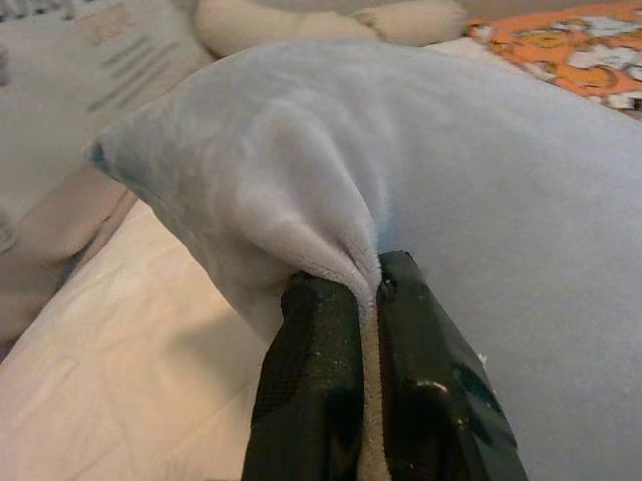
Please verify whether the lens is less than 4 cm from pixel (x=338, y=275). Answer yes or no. No
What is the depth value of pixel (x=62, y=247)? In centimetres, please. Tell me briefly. Roughly 48.0 cm from the viewpoint.
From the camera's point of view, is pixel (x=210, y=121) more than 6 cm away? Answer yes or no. Yes
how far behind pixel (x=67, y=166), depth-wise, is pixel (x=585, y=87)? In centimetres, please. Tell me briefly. 20.8 cm, approximately.
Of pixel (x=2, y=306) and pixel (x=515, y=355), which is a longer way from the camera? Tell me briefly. Pixel (x=2, y=306), it's more distant.
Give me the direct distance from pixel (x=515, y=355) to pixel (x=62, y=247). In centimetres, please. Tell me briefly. Close to 52.5 cm.
